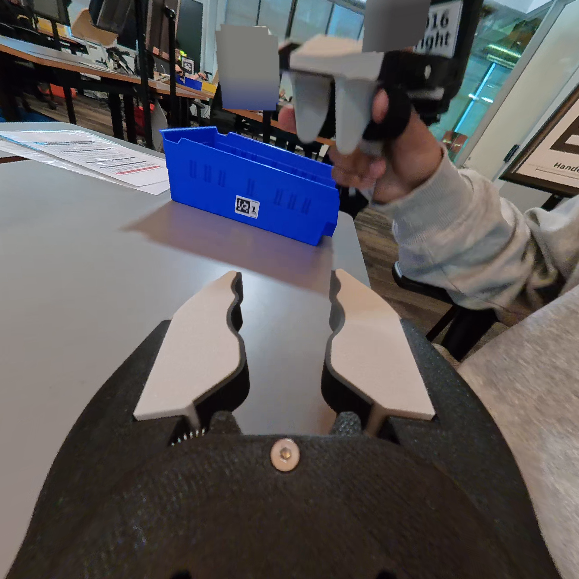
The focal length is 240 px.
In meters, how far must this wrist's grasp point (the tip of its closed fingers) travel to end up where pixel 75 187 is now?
0.41

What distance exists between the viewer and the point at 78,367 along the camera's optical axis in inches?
6.67

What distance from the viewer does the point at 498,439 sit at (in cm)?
5.6

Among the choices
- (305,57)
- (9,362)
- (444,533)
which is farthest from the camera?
(9,362)

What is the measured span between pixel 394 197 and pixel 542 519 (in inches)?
11.17

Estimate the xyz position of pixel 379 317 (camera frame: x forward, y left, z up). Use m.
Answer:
(0.092, -0.034, -0.010)

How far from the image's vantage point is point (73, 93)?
4288mm

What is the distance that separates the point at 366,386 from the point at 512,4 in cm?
482.6

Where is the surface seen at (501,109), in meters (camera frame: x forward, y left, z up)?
(2.820, -2.456, 2.088)

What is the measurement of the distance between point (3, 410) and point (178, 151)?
0.35 m

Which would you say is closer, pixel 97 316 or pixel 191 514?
pixel 191 514

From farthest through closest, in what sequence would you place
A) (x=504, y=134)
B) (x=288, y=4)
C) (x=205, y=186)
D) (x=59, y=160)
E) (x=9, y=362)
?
(x=288, y=4)
(x=504, y=134)
(x=59, y=160)
(x=205, y=186)
(x=9, y=362)

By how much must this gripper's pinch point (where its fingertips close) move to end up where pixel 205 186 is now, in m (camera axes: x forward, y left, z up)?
(0.249, 0.135, 0.157)

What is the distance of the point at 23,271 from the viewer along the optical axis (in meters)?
0.22

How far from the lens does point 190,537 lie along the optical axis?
4.0 cm

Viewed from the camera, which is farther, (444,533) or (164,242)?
(164,242)

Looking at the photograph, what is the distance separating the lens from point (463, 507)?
43 millimetres

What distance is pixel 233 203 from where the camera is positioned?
0.40 meters

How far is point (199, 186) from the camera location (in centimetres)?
39.4

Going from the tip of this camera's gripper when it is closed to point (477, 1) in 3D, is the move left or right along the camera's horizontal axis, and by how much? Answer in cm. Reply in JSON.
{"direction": "right", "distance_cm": 13.8}

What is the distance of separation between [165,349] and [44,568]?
0.05 m

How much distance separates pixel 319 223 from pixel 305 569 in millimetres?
397

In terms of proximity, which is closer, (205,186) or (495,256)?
(495,256)

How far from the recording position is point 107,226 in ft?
1.01

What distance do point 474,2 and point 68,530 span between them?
330 millimetres

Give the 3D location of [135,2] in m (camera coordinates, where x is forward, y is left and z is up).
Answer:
(0.765, 0.486, 0.903)

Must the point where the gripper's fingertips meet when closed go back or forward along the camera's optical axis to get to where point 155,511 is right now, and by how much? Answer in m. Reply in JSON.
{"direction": "back", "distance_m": 0.102}
